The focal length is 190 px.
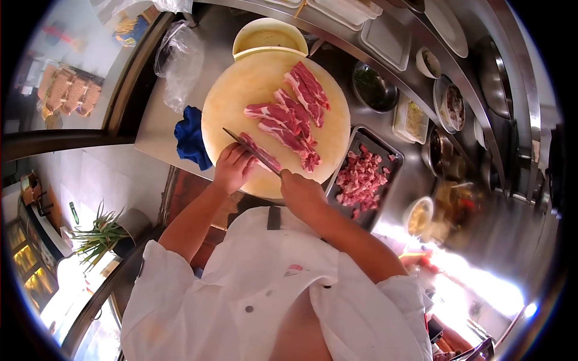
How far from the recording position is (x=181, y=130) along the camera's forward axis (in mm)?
526

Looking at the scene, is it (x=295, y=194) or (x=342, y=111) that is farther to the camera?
(x=342, y=111)

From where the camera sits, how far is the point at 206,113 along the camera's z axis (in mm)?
496

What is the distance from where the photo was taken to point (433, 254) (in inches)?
86.51

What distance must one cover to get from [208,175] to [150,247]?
0.343 meters

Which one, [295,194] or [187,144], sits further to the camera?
[187,144]

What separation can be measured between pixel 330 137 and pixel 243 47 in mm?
440

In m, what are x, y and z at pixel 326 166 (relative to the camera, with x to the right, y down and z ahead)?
(0.140, -0.020, 0.583)

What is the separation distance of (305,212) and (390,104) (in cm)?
57.0

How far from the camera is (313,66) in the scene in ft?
1.720

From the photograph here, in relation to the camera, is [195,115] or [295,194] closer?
[295,194]

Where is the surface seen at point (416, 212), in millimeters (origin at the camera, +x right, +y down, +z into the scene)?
(654, 195, 712)

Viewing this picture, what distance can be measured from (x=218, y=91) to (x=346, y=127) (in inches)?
16.56

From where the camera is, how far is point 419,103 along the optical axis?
18.72 inches

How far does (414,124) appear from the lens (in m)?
0.673

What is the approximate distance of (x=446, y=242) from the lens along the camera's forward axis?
78.2 centimetres

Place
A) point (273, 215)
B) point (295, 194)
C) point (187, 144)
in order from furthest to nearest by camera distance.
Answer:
point (187, 144) > point (273, 215) > point (295, 194)

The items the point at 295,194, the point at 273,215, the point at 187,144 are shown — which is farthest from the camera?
the point at 187,144

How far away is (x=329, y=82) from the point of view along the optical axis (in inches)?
21.39

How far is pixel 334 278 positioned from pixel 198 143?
1.690 ft

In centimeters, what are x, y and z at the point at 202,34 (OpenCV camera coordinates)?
(-32.6, -56.1, 54.4)

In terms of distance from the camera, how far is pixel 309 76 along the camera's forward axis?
1.683 ft

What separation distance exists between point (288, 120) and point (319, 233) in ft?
1.058
